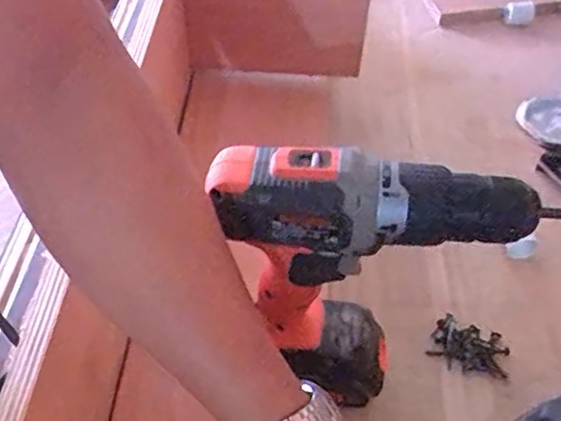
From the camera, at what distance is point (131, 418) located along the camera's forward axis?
459 mm

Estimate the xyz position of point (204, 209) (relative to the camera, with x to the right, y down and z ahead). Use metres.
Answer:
(-0.040, -0.001, 0.315)

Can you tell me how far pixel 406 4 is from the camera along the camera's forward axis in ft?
3.221

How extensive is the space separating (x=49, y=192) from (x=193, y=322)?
10.1 cm

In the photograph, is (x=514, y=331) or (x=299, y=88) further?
(x=299, y=88)

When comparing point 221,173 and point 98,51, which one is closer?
point 98,51

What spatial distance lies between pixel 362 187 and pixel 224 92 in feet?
1.613

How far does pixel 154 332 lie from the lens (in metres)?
0.310

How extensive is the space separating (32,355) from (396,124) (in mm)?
575

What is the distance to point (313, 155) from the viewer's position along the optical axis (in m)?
0.359

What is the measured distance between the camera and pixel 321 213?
0.352 meters

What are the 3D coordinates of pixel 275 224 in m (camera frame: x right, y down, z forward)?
(-0.004, 0.009, 0.364)

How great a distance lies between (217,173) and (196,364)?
0.391ft

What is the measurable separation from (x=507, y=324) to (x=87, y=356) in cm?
36.8

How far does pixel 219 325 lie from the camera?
12.45 inches

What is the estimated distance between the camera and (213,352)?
31.0cm

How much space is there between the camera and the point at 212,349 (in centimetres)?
31.0

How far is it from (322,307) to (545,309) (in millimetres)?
225

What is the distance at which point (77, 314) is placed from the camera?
48.5cm

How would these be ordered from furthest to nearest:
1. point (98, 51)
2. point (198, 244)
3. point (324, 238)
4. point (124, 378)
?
1. point (124, 378)
2. point (324, 238)
3. point (198, 244)
4. point (98, 51)

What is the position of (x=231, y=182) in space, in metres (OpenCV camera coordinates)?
(-0.030, -0.017, 0.358)

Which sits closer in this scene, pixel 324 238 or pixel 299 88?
pixel 324 238

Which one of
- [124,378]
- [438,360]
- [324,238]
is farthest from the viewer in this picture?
[438,360]
